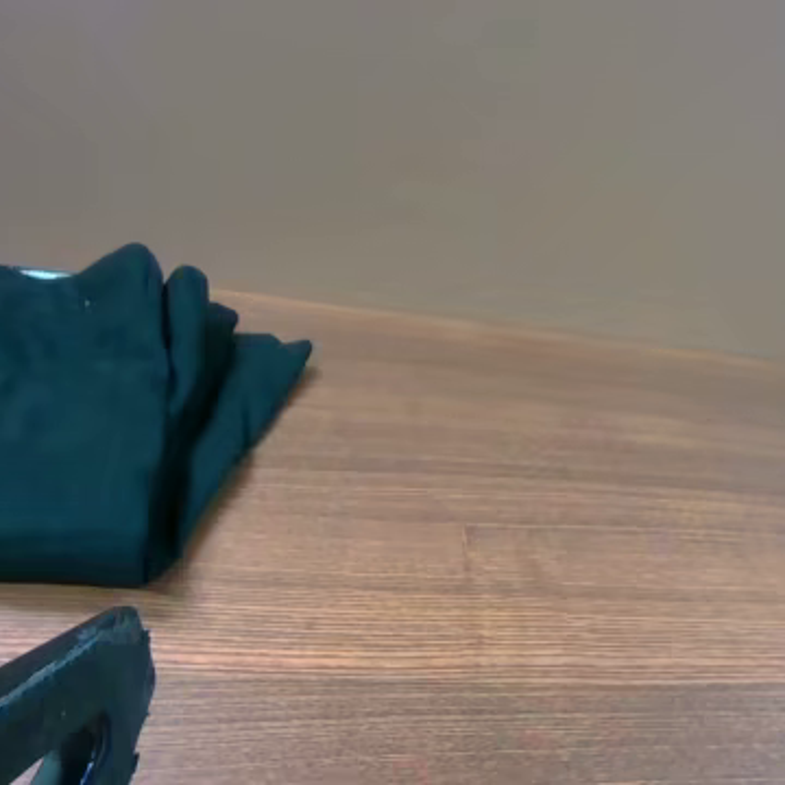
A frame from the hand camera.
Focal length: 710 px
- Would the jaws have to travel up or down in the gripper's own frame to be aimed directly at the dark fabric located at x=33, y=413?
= Down
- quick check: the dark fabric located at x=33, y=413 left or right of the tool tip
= left
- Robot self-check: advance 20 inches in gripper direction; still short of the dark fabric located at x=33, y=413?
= No
